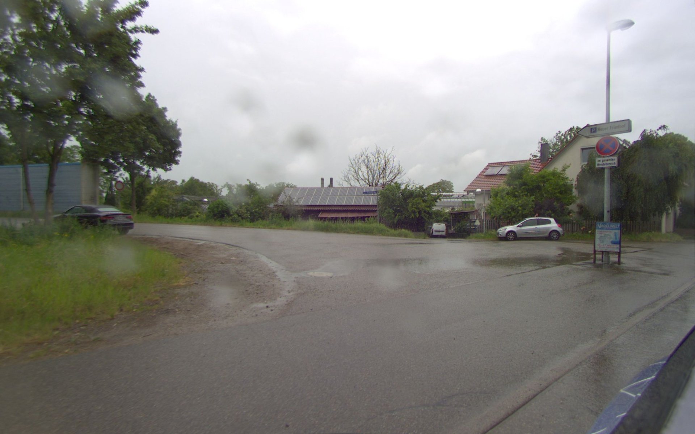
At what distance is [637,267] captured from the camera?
10.2 metres

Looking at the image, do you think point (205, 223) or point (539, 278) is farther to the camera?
point (205, 223)

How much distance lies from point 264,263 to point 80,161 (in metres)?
27.3

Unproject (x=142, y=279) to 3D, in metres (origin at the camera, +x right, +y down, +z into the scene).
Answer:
(-3.71, 1.19, 6.65)

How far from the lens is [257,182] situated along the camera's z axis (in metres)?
35.0

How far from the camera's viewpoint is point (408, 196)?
29.0m

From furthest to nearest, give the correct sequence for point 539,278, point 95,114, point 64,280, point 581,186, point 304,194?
point 304,194, point 581,186, point 95,114, point 539,278, point 64,280

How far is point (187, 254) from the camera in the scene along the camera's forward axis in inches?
442

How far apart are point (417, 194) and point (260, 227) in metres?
13.3

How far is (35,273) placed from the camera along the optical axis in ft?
16.4

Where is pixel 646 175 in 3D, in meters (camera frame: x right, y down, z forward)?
(19.08, -2.23, 22.59)

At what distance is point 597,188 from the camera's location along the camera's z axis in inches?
1009

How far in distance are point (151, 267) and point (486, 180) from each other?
3443cm

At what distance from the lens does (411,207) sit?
89.9 feet

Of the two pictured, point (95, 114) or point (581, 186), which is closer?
point (95, 114)

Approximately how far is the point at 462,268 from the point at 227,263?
6.14m

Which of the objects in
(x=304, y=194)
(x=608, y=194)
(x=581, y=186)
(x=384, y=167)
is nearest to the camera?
(x=608, y=194)

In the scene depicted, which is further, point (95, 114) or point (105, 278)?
point (95, 114)

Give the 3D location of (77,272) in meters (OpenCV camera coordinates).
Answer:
(-4.22, 0.91, 5.71)

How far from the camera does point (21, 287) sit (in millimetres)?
5002

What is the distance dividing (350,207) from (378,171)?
23.4 ft

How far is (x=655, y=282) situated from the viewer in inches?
302

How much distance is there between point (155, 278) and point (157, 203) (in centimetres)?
3557
